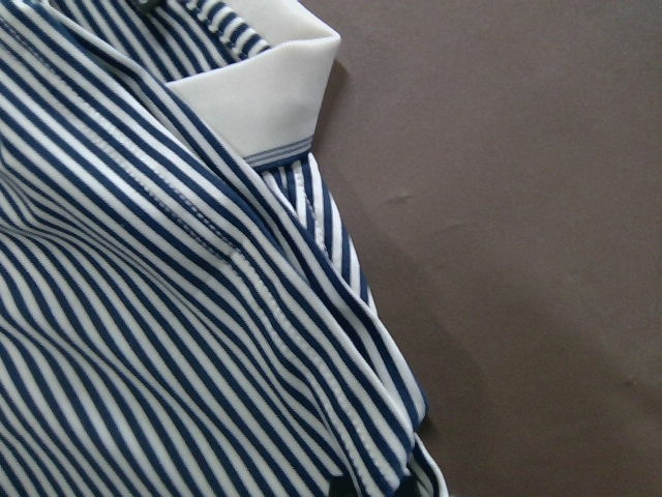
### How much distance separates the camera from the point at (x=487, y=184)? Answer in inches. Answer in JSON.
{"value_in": 6}

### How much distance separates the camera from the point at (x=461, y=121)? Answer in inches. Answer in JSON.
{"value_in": 7}

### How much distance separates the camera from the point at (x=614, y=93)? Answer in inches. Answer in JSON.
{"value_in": 6}

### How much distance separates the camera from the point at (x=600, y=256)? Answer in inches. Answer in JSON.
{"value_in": 6}

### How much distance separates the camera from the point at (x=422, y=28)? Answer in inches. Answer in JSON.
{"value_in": 7}

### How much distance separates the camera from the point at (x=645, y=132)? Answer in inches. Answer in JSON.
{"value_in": 6}

